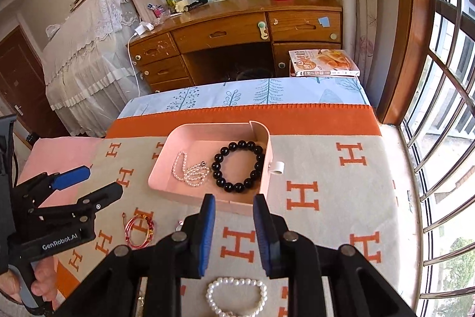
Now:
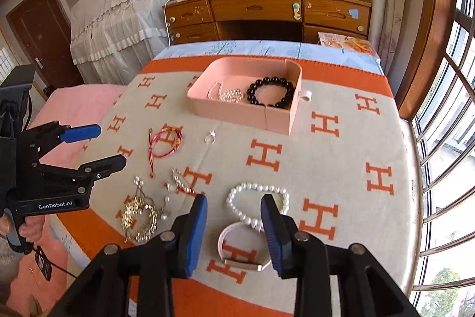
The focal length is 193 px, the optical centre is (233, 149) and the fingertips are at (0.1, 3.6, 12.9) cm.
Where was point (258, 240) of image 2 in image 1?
out of view
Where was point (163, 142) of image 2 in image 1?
[137, 230]
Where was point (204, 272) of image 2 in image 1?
out of view
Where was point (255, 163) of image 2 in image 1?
[229, 255]
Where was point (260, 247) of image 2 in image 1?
out of view
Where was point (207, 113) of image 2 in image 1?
[174, 197]
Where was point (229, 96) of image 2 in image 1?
[194, 173]
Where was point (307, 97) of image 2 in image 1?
[279, 171]
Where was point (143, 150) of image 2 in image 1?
[121, 238]
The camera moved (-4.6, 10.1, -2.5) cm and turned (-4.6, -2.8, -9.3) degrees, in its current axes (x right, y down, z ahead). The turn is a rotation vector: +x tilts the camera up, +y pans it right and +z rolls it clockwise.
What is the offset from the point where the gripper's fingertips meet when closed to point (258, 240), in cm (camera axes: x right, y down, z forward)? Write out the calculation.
Match in image 1: out of view, so can't triangulate
Depth ≈ 20.8 cm
Right of the camera ≈ 3.0 cm
Down from the camera ≈ 10.7 cm
From the fingertips = (right, down, depth) − fingertips = (3.0, 10.7, 20.8) − (0.1, 3.6, 12.9) = (2.9, 7.1, 7.9) cm
Would closing now pinch that exact spot? no
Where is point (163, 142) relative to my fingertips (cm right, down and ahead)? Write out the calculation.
Match in image 1: (137, 230)
Lens distortion: too large to triangulate
Depth ≈ 32.5 cm
Right of the camera ≈ -12.5 cm
Down from the camera ≈ -1.1 cm
From the fingertips = (right, down, depth) − fingertips = (-12.5, -1.1, 32.5) − (0.1, 3.6, 12.9) = (-12.6, -4.7, 19.6) cm
Would closing now pinch that exact spot? no
